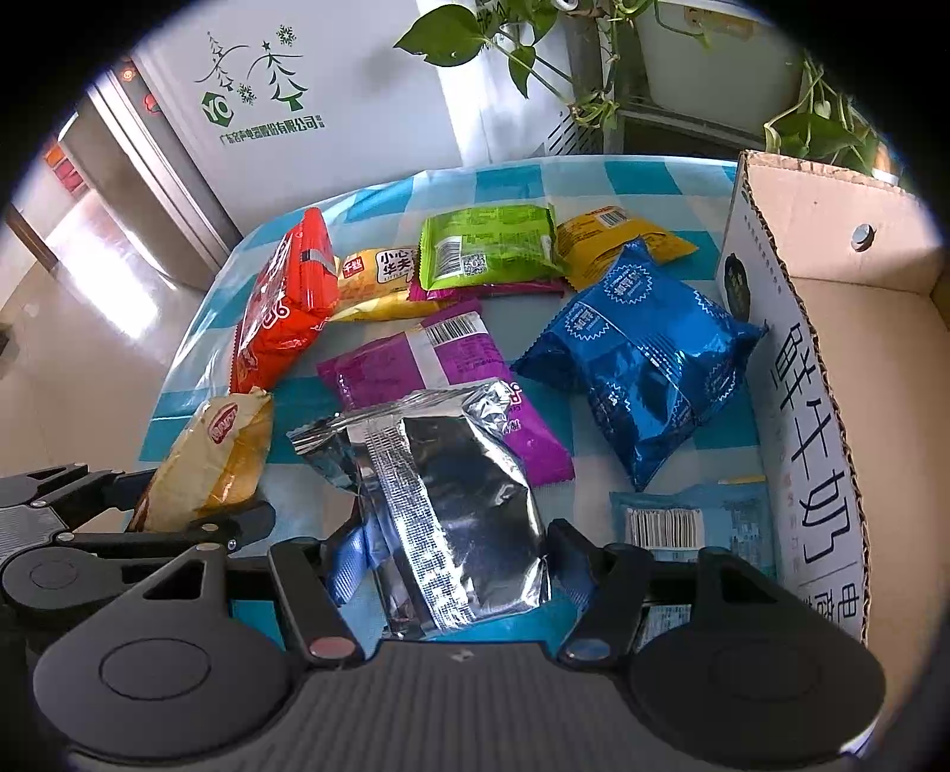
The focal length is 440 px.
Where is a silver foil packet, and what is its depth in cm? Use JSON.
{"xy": [453, 529], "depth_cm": 11.4}
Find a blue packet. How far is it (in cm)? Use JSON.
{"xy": [658, 357], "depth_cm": 15.2}
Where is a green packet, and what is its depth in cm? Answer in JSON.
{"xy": [480, 245], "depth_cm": 22.9}
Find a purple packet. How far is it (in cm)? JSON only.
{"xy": [450, 350], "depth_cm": 18.9}
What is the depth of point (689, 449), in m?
0.17
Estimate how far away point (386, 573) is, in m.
0.11
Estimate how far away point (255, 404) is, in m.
0.18
